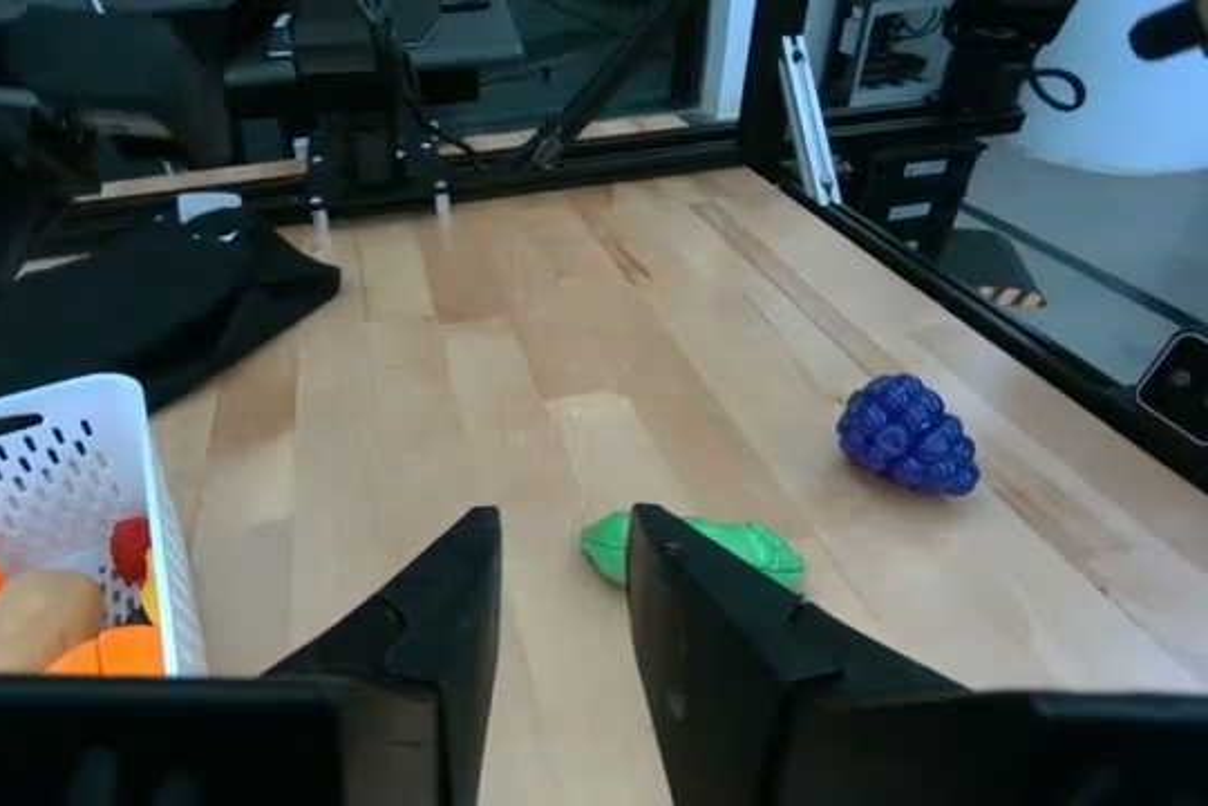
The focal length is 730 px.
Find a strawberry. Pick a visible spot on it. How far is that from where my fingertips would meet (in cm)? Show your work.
Where the fingertips would meet: pixel (566, 537), depth ≈ 11.0 cm
Strawberry: pixel (130, 529), depth ≈ 32.0 cm
Forward = object depth - fingertip depth = 32.0 - 11.0 = 21.0 cm
Right of the fingertips ≈ -17.4 cm
Down from the fingertips ≈ 3.4 cm
Total distance = sqrt(forward^2 + right^2 + down^2) = sqrt(21.0^2 + (-17.4)^2 + 3.4^2) = 27.5 cm
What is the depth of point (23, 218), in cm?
20.5
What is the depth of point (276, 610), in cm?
31.0
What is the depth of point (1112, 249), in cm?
232.9
